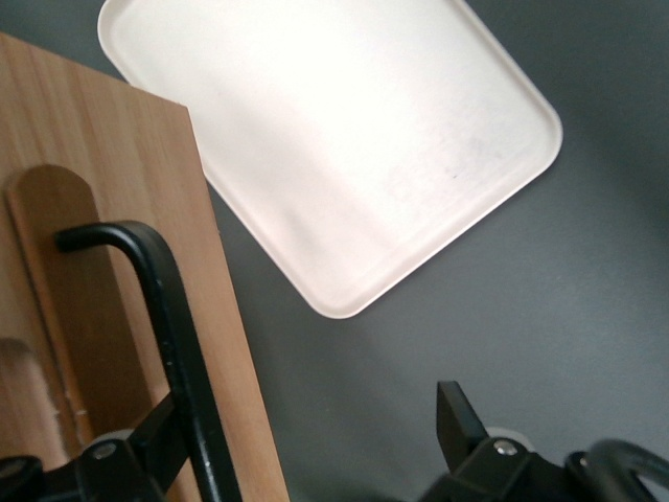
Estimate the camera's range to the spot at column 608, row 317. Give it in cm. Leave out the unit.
34.8
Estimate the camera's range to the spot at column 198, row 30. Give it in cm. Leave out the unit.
37.5
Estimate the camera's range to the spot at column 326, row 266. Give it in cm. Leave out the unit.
38.9
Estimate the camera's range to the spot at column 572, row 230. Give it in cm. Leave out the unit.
34.1
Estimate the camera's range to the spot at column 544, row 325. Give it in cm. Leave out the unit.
36.0
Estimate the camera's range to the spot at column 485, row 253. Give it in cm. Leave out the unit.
36.0
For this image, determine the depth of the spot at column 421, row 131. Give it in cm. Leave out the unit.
35.1
